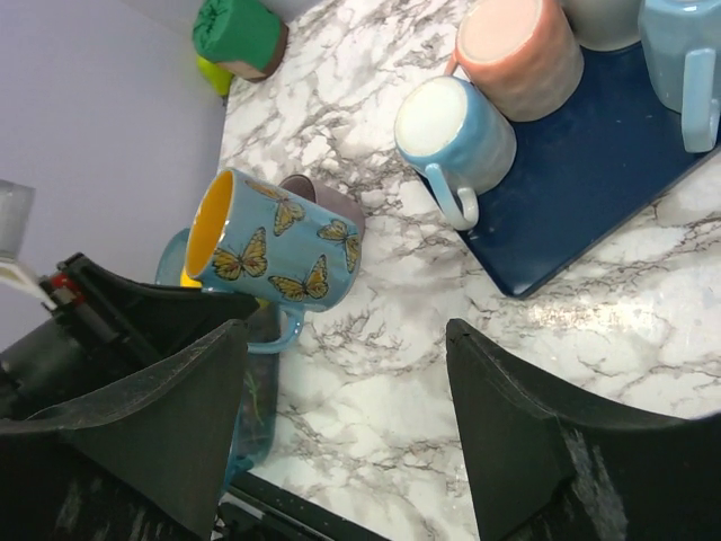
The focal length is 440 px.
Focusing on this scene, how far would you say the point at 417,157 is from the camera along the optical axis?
382 millimetres

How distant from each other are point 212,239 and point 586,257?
0.31 meters

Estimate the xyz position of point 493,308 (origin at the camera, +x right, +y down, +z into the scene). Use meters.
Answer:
(0.122, 0.033, 0.412)

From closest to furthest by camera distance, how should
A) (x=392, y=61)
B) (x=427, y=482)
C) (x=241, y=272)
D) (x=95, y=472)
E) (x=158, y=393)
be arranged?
(x=95, y=472) < (x=158, y=393) < (x=241, y=272) < (x=427, y=482) < (x=392, y=61)

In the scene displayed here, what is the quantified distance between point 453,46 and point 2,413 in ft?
1.69

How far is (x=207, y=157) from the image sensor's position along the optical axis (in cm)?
83.7

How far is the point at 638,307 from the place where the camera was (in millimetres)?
334

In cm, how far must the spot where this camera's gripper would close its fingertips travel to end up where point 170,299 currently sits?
18.5

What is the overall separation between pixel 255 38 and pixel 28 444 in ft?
2.46

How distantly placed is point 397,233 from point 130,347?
31.1 cm

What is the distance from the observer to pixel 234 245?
0.29 meters

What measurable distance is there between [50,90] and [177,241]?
28.5 cm

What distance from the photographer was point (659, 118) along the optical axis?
1.130 feet

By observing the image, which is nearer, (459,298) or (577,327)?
(577,327)

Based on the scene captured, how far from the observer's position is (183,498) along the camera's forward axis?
9.5 cm

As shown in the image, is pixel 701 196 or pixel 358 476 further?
pixel 358 476

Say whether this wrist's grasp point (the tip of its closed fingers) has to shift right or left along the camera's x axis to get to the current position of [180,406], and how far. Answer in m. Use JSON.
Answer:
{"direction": "left", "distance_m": 0.033}

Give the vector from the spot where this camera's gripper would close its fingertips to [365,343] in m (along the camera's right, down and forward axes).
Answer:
(0.008, 0.061, 0.359)

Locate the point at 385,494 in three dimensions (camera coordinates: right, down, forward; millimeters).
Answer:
(23, 229, 456)

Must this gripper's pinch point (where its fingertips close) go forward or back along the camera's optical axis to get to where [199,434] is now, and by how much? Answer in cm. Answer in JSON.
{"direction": "back", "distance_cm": 4.5}

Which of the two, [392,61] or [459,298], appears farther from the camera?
[392,61]

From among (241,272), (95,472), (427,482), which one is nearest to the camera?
(95,472)

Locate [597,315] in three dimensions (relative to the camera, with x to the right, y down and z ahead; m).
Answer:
(0.188, 0.034, 0.353)

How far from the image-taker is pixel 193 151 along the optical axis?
2.678ft

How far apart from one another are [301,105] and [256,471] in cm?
53.2

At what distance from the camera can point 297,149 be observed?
0.66 meters

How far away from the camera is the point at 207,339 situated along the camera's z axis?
0.404 ft
